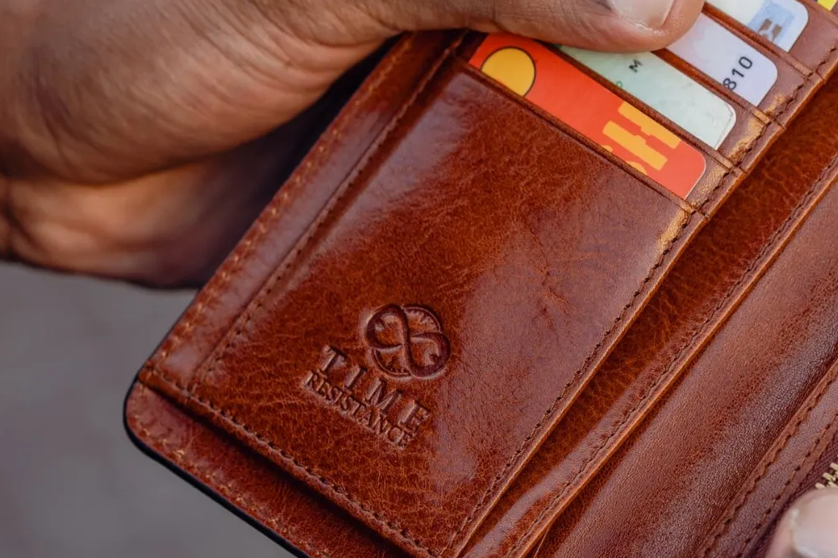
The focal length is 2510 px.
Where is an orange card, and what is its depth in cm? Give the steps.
Position in the image: (591, 110)
Opposite edges: (481, 42), (699, 178)
Span in pixels = sqrt((699 - 481)^2 + (178 - 42)^2) = 257 px
Actual span: about 4.7 cm
Distance = focal length * actual span / span in pixels = 2510 * 4.7 / 257 = 45.9 cm
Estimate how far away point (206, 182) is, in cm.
57.4
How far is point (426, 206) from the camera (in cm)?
45.2
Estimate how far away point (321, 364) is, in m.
0.448
